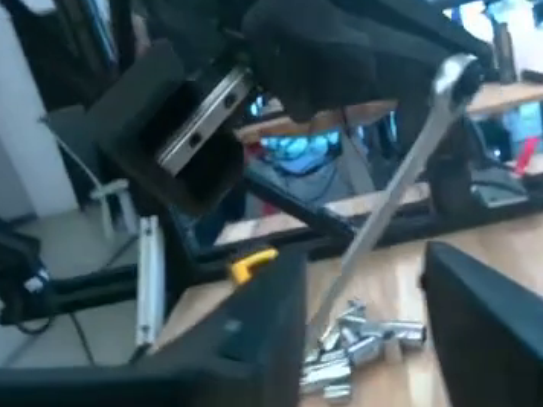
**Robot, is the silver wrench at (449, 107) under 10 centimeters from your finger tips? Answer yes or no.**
yes

